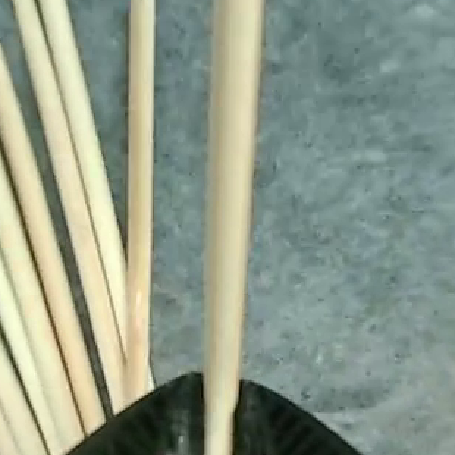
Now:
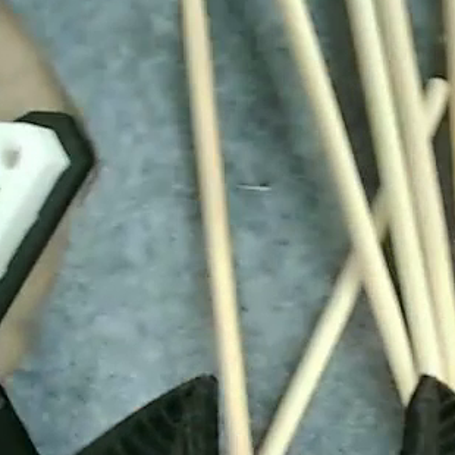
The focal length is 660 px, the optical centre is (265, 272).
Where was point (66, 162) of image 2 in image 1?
out of view
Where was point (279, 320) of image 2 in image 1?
out of view
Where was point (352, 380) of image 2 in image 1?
out of view
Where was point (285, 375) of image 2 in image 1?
out of view
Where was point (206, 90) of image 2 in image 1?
out of view
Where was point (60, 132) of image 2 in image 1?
out of view
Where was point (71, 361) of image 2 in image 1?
out of view
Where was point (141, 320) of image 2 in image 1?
out of view
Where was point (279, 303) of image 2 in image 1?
out of view
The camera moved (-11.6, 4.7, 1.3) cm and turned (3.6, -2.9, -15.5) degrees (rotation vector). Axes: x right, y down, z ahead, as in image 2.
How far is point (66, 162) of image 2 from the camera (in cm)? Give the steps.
Match in image 1: out of view, so can't triangulate
Depth by eye ~ 15.7 cm
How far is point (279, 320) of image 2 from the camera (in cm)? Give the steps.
Match in image 1: out of view, so can't triangulate
Depth by eye ~ 16.2 cm
